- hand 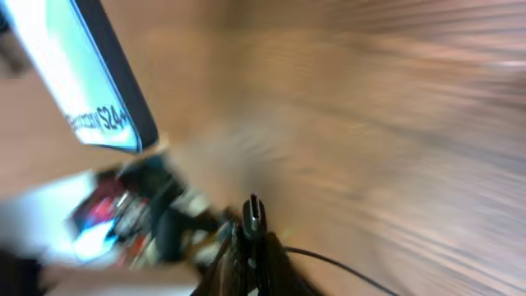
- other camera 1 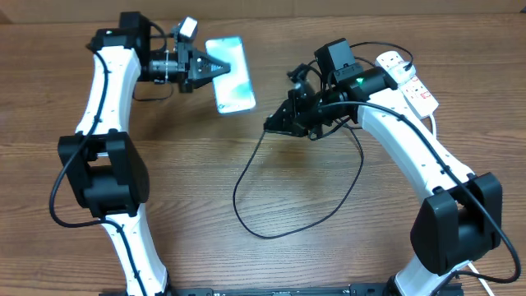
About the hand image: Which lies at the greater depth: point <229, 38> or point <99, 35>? Point <229, 38>
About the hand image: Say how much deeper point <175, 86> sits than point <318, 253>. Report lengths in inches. Roughly 9.1 inches
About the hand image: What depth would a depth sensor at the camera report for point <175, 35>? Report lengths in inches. Roughly 20.9 inches
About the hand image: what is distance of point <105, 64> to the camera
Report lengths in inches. Roughly 3.0 inches
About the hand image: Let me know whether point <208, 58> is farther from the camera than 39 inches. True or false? False
